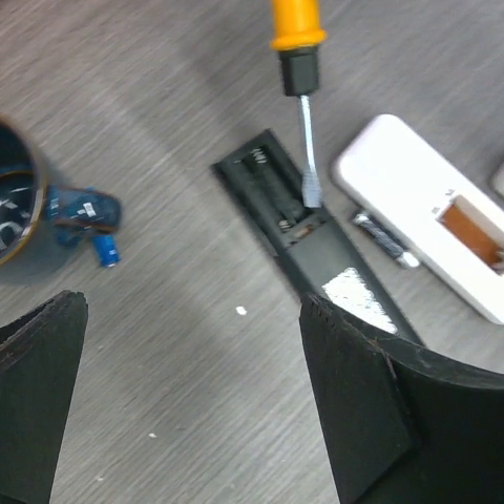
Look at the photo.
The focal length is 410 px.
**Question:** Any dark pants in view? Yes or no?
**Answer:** no

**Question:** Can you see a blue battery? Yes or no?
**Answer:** yes

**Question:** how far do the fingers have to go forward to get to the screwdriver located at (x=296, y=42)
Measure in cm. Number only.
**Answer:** 6.1

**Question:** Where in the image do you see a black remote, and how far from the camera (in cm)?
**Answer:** (x=319, y=249), 21.7 centimeters

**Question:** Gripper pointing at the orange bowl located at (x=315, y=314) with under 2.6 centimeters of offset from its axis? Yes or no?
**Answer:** not found

